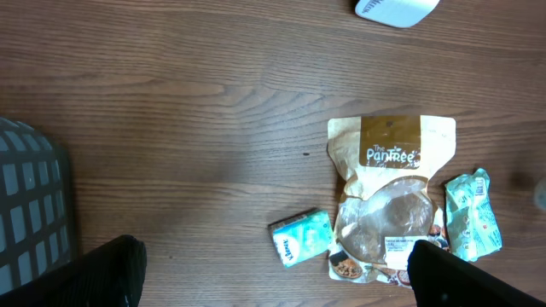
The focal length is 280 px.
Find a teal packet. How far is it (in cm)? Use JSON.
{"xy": [473, 228], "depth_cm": 39.0}
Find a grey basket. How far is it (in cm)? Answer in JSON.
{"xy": [37, 212], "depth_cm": 23.6}
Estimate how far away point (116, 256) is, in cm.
8.3
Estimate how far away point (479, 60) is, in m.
0.410
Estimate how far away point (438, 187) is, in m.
0.410
